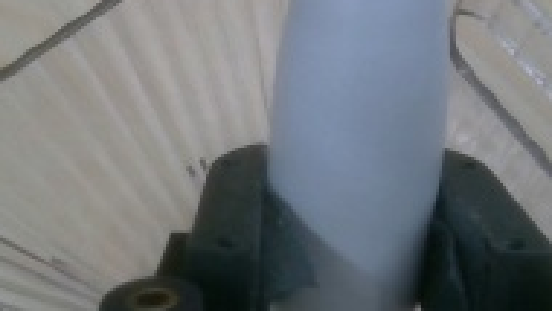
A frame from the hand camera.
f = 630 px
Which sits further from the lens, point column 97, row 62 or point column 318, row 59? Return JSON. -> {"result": "point column 97, row 62"}
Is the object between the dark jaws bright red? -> No, the object between the jaws is a pale bluish white.
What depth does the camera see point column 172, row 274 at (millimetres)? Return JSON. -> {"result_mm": 80}
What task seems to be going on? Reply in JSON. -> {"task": "gripping or handling an object", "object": "smooth pale bluish-white item"}
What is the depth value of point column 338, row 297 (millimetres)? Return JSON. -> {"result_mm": 90}
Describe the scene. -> Two dark gripper jaws sit on either side of a smooth, pale, rounded object in the middle of a blurry view. Behind them is a light beige surface with faint stripes and some dark lines, and something shiny or transparent shows at the upper right.
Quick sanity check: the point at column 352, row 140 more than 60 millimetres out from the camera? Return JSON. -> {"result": true}
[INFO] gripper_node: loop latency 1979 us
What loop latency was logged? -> The logged loop latency was 1979 us.
